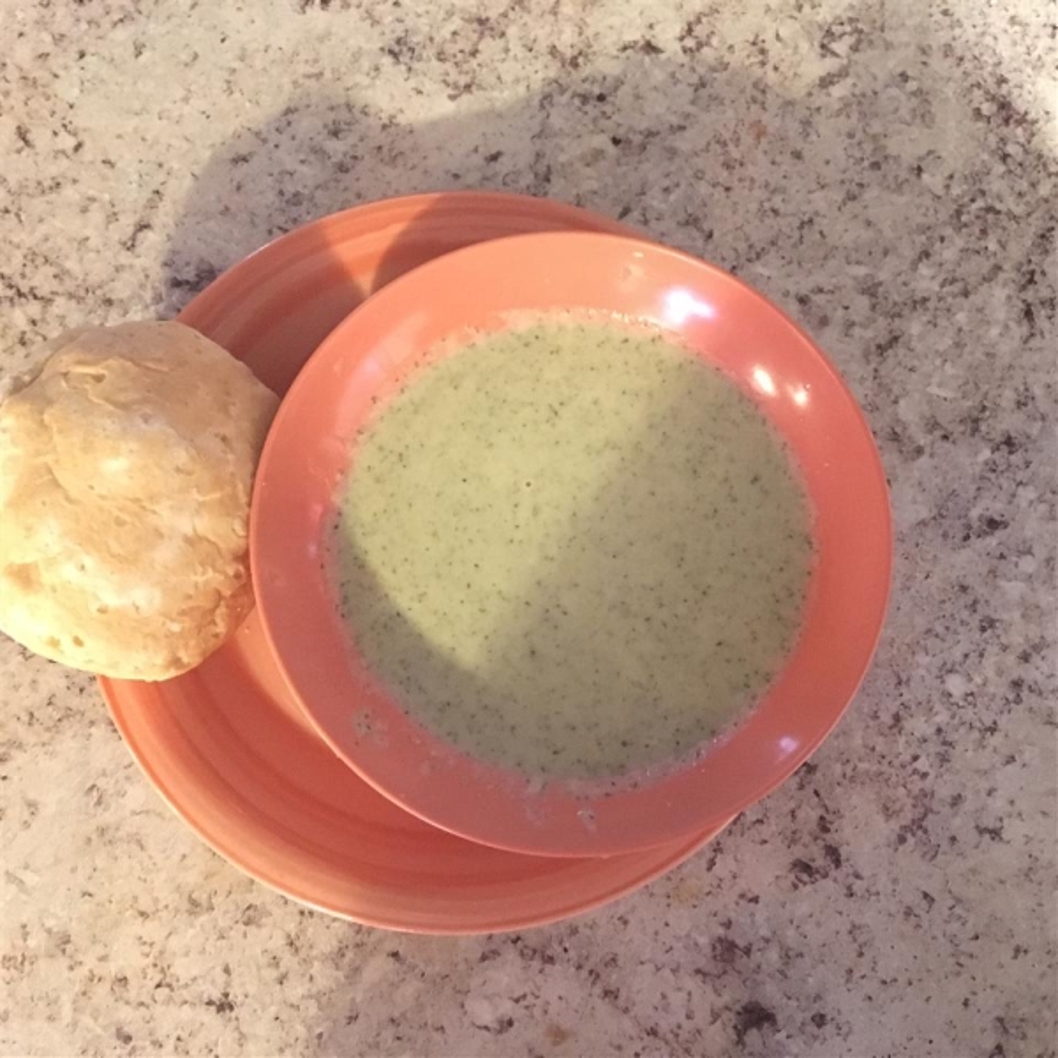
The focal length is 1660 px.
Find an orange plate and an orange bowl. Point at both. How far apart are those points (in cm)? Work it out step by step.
Orange plate: at (242, 690), depth ≈ 50.5 cm
Orange bowl: at (489, 307), depth ≈ 50.8 cm
Difference across the image ≈ 13.9 cm
Depth difference = 50.8 - 50.5 = 0.3 cm
Straight-line distance = sqrt(difference across the image^2 + depth difference^2) = sqrt(13.9^2 + 0.3^2) = 13.9 cm
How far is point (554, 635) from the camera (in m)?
0.499
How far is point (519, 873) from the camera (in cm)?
49.3
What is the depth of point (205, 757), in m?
0.495
